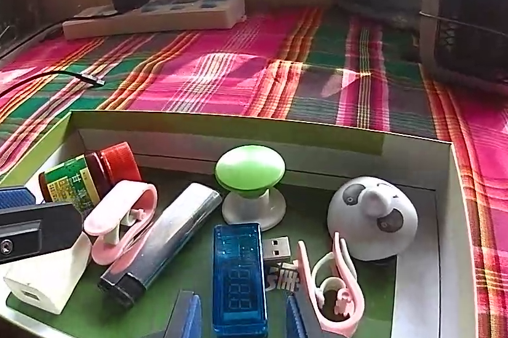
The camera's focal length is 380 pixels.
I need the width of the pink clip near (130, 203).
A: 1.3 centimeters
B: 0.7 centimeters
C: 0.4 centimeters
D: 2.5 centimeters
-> D
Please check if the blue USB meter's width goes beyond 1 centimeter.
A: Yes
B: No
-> A
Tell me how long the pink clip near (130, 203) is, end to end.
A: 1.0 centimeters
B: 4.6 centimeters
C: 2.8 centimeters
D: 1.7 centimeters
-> B
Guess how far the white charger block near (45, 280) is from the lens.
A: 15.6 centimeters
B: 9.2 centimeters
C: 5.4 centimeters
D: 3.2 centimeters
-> A
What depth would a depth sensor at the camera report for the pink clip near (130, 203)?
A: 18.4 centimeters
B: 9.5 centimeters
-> A
